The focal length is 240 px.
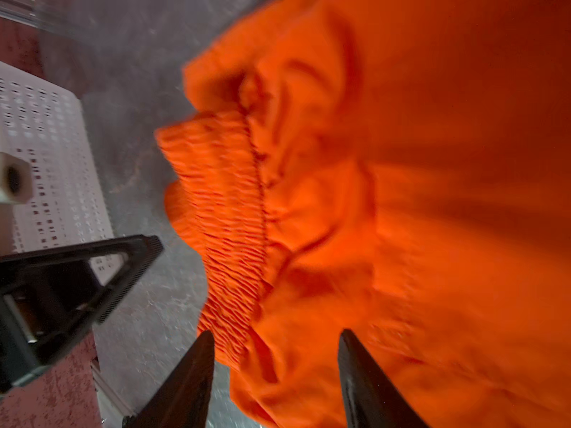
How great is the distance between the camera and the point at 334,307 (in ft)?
0.461

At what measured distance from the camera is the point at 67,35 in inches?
13.42

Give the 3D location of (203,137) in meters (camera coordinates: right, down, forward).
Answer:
(-0.044, -0.038, 0.124)

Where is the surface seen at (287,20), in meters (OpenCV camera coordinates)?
(0.001, -0.092, 0.120)

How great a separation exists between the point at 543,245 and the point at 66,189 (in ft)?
1.514

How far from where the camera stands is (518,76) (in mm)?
96

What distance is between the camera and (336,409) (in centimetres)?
14.3

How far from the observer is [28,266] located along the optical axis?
0.129 metres

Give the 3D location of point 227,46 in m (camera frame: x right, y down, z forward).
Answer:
(-0.034, -0.091, 0.136)

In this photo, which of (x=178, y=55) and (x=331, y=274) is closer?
(x=331, y=274)

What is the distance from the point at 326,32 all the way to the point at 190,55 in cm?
15.2

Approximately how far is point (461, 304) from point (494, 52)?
0.100m

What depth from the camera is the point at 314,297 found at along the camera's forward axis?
14.4 cm

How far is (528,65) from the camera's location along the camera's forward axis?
0.309 feet

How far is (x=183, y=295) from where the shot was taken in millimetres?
286

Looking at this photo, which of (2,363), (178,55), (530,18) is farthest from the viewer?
(178,55)

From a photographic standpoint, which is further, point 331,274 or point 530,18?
point 331,274

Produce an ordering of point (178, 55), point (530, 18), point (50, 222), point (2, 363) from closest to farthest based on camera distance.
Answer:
point (530, 18)
point (2, 363)
point (178, 55)
point (50, 222)

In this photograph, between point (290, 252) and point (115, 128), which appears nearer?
point (290, 252)

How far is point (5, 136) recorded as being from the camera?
0.271 meters

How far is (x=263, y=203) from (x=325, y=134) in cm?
5.3

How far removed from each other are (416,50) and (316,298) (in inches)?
4.94

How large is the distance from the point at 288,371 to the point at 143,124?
277mm
